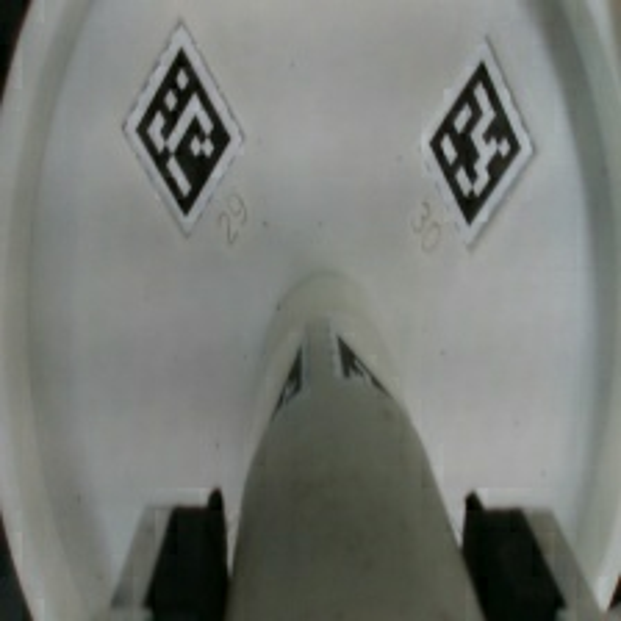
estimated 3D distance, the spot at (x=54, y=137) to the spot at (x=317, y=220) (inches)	3
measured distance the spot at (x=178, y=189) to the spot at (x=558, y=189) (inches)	5
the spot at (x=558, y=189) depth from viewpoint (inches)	5
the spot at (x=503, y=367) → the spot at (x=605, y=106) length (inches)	2
